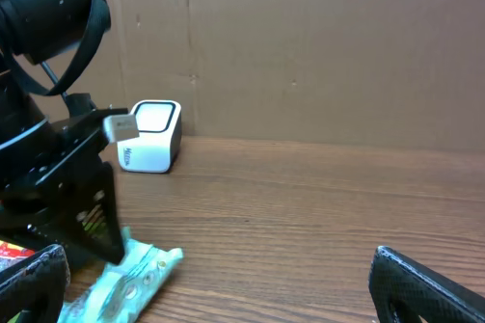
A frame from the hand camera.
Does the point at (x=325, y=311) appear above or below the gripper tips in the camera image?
below
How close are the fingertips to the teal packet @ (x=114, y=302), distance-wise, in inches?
7.4
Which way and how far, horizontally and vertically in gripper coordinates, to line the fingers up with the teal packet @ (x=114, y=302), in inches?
3.2 left / 5.4 down
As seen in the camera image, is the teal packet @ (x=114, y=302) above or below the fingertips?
below
